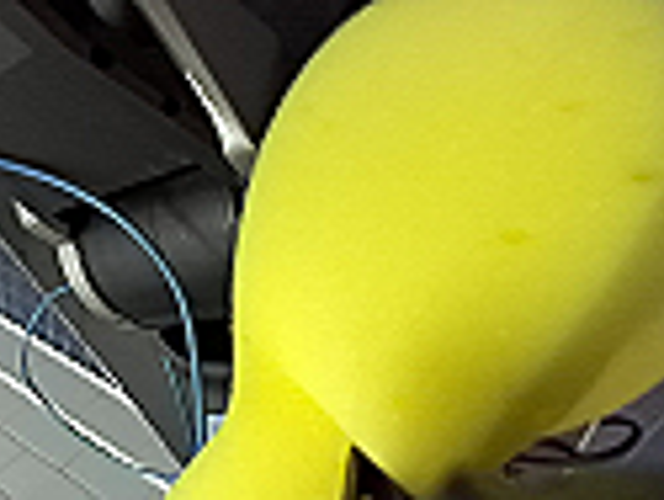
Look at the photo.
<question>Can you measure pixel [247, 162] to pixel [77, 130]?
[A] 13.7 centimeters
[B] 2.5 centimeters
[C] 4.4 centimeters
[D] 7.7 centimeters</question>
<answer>D</answer>
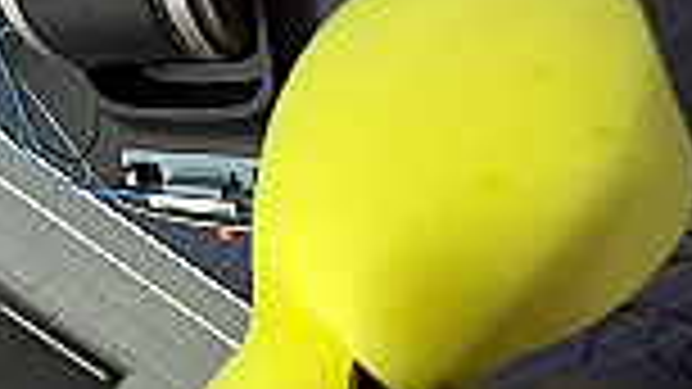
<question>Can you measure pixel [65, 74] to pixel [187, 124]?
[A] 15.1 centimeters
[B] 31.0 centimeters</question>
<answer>A</answer>
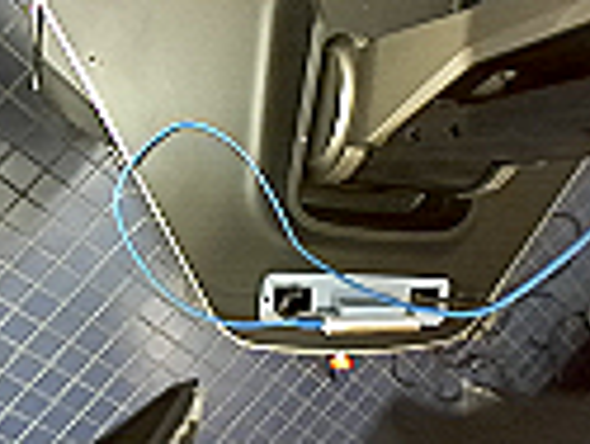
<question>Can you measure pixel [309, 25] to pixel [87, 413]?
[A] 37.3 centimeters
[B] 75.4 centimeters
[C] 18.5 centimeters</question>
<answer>B</answer>
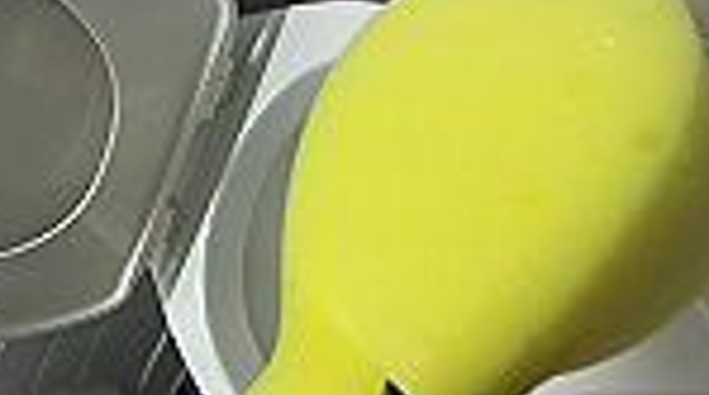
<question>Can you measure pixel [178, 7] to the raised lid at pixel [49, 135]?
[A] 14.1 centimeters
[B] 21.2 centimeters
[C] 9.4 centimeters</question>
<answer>A</answer>
